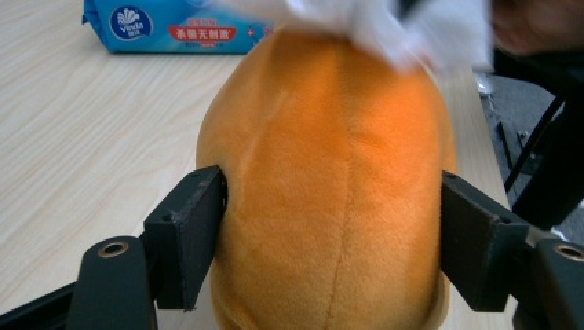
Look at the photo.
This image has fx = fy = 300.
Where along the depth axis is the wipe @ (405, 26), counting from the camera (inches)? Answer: Approximately 3.1 in.
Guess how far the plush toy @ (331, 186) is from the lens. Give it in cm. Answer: About 7.1 cm.
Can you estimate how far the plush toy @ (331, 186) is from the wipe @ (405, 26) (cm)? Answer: I'd say 4.8 cm.
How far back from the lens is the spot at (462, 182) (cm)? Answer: Maybe 8.7 cm.
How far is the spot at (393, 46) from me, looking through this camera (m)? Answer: The depth is 0.079 m.
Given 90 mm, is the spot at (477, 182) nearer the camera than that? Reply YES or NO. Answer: NO
